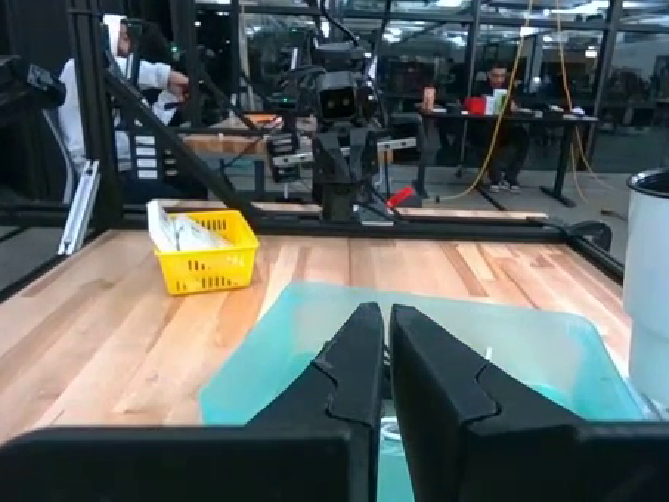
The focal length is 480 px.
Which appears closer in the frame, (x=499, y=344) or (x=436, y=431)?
(x=436, y=431)

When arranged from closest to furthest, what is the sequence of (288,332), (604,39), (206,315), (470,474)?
(470,474) < (288,332) < (206,315) < (604,39)

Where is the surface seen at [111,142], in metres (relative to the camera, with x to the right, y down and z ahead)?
(-0.330, -0.161, 0.718)

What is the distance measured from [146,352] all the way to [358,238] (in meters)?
0.39

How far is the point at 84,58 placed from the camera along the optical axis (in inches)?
26.36

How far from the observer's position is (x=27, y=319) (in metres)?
0.48

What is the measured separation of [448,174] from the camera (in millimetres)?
3842

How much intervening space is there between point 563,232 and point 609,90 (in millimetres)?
3834

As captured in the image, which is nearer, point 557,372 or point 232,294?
point 557,372

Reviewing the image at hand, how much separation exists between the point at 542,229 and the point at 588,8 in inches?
151.53

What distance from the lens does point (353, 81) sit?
54.9cm

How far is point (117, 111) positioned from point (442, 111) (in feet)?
10.67

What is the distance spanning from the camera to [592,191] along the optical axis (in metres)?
4.03

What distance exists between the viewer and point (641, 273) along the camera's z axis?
1.028ft

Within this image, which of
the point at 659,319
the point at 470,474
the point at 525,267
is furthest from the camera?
the point at 525,267

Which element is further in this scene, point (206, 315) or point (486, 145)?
point (486, 145)

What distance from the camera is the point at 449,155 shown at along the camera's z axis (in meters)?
3.86

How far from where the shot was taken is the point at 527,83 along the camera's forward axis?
12.541 feet

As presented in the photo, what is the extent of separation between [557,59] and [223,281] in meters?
4.07

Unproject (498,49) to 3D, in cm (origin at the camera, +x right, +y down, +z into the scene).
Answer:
(131.8, -161.9, 380.4)

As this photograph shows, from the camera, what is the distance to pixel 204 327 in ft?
1.58

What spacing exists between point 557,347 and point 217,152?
1.41 meters

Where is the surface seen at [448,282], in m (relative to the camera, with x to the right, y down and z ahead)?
(0.143, 0.040, 0.602)
